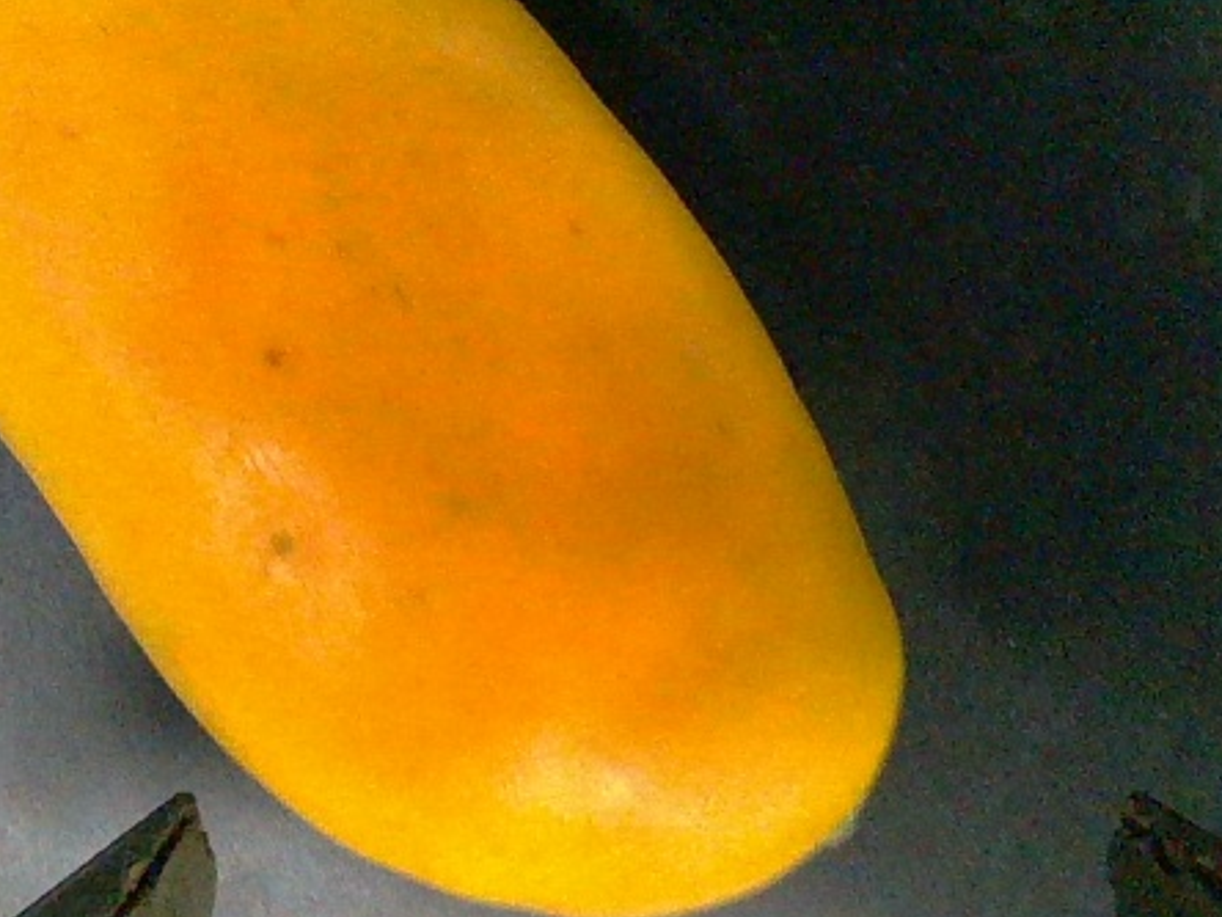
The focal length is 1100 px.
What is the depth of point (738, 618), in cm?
8.9
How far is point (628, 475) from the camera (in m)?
0.085
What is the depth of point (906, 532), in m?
0.143
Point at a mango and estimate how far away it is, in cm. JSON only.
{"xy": [331, 400], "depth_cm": 7.9}
